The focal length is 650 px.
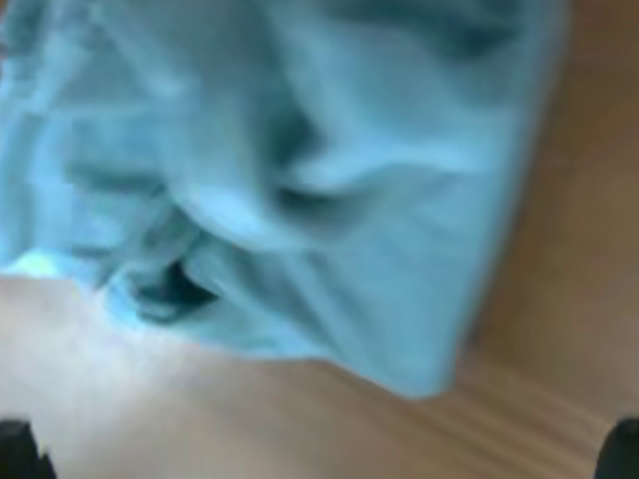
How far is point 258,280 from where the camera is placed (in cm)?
23.3

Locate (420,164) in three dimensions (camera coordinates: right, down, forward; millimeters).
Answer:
(30, -22, 192)

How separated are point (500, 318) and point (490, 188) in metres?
0.05

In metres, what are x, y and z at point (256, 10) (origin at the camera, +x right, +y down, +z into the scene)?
(-0.018, -0.067, 0.195)

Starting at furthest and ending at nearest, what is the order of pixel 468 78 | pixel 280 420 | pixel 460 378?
pixel 280 420
pixel 460 378
pixel 468 78

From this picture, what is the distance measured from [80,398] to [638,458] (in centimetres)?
32.4

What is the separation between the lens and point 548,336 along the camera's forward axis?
0.21 m

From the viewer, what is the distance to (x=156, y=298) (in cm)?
25.7

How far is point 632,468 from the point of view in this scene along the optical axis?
0.10 metres

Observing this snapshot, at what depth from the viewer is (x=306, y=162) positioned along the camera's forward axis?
0.649 feet

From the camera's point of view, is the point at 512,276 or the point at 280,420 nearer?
the point at 512,276

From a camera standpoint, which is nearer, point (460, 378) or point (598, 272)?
point (598, 272)

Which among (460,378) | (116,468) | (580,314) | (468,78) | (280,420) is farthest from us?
(116,468)

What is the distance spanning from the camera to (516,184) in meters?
0.21

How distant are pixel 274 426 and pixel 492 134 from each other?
0.549ft

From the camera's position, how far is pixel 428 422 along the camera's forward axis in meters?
0.24

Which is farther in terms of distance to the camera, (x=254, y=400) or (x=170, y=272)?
(x=254, y=400)

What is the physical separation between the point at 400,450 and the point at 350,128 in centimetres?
13.6

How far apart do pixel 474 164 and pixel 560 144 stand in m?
0.03

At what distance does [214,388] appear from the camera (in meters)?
0.30

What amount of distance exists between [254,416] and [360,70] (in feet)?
0.56

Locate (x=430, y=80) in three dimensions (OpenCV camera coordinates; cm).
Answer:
(3.1, -4.4, 18.4)

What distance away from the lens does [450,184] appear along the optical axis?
195mm
